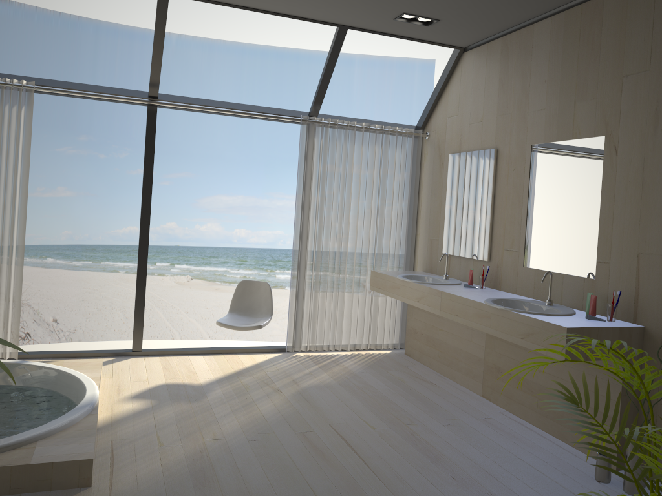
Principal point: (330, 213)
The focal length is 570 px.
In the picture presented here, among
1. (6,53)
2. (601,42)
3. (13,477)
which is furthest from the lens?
(6,53)

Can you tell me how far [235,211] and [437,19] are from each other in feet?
37.4

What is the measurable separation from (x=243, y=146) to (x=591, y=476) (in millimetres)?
13016

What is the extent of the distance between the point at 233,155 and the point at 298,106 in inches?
85.3

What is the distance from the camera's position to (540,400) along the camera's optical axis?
3620mm

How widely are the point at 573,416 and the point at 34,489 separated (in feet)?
9.32

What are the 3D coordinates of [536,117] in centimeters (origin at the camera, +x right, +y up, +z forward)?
(144, 67, 401)

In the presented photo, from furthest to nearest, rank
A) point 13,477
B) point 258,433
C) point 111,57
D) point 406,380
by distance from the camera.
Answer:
1. point 111,57
2. point 406,380
3. point 258,433
4. point 13,477

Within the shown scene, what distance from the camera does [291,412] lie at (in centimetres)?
362

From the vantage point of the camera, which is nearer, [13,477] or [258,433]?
[13,477]

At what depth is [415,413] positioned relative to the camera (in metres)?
3.74

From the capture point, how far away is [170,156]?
14615 mm

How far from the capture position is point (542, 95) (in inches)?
156

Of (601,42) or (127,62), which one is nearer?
(601,42)

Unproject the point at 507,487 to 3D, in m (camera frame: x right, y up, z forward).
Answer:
(0.86, -1.34, 2.79)

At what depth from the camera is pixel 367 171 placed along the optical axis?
17.3ft

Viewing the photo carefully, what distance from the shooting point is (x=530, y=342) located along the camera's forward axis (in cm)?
316

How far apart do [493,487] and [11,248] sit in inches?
142

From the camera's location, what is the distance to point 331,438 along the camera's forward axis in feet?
10.7

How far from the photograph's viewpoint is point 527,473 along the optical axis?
2963 millimetres

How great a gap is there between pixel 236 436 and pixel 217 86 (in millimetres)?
12788

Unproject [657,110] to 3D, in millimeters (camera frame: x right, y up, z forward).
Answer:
(1770, 558, 3100)

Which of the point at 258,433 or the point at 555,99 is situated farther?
the point at 555,99
